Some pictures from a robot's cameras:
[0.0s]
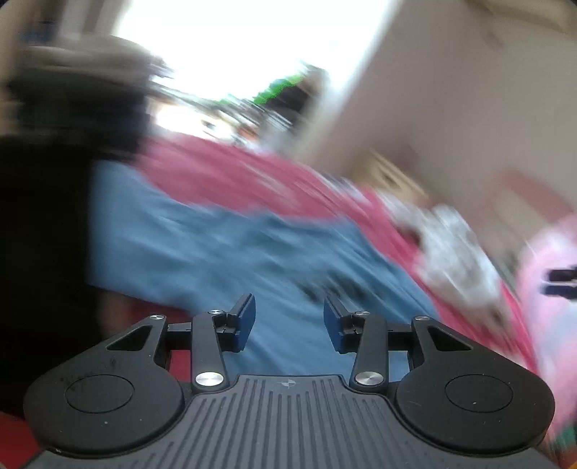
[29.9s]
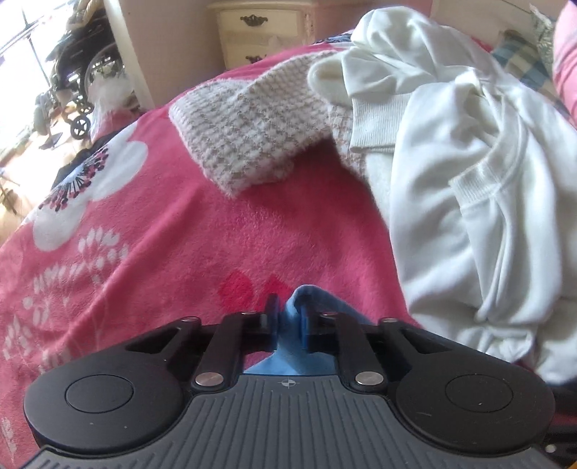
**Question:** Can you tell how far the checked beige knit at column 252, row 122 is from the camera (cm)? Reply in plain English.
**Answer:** Its depth is about 22.7 cm.

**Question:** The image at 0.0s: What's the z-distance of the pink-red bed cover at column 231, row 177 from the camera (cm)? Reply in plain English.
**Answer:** The pink-red bed cover at column 231, row 177 sits about 50.6 cm away.

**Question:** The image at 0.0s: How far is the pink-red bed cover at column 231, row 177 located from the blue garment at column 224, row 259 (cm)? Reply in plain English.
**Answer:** Just about 24.4 cm.

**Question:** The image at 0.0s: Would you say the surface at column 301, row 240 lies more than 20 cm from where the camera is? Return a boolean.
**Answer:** True

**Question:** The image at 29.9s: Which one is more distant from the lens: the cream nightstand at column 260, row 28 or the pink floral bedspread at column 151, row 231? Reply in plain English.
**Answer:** The cream nightstand lies farther out.

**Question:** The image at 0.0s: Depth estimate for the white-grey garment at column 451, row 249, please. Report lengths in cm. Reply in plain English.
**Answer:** Around 61.5 cm.

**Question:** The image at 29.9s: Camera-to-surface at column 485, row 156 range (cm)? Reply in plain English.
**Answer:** Roughly 13.0 cm.

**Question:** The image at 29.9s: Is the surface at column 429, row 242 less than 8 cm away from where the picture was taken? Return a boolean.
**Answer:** False

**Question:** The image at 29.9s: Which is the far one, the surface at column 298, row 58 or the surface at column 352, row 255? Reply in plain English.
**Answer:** That's the surface at column 298, row 58.

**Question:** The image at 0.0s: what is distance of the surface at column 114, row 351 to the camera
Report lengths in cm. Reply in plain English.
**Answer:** About 6.4 cm from the camera.

